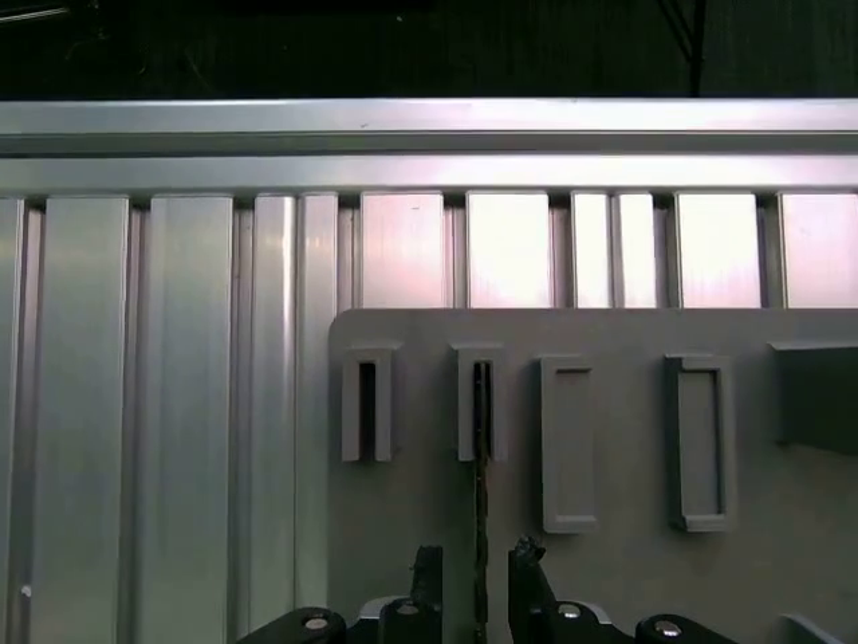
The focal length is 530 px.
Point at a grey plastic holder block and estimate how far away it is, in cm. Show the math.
Location: (565, 383)
Edge pixels: (563, 356), (570, 533)
Size in the image = sqrt((570 - 563)^2 + (533 - 356)^2) = 177 px
True size: about 5.8 cm
Depth = focal length * true size / size in the image = 530 * 5.8 / 177 = 17.4 cm
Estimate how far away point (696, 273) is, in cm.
19.8
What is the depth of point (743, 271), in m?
0.198
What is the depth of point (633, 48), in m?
1.008
